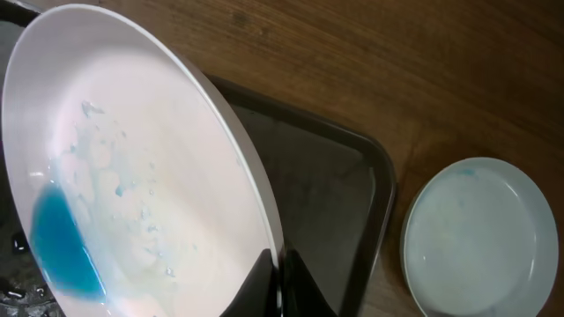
- grip width for the blue pool (centimetres): 2.6
- the blue pool observed depth (centimetres): 15.5
- max dimension of the blue pool (centimetres): 5.9
